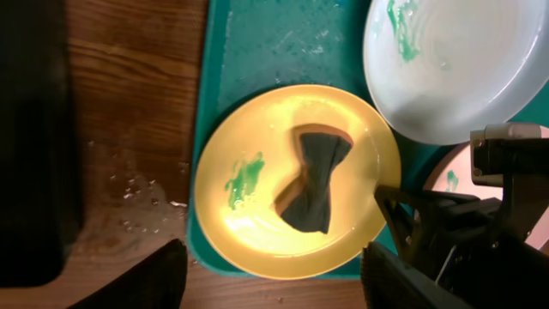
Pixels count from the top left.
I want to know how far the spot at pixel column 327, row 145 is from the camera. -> The camera is 22.6 centimeters from the spot at pixel column 327, row 145.
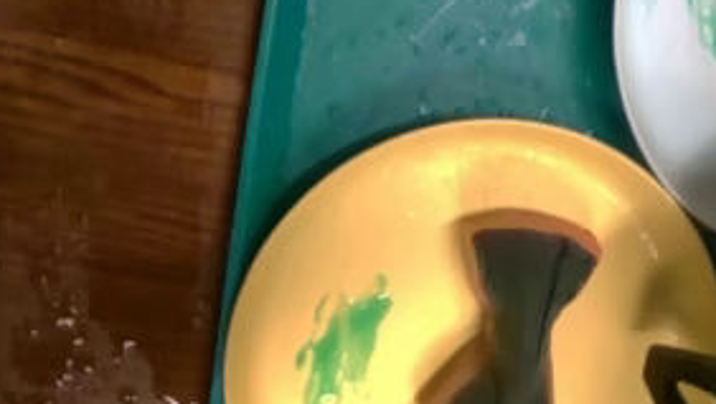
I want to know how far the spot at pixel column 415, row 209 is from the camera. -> The camera is 30.5 centimeters from the spot at pixel column 415, row 209.
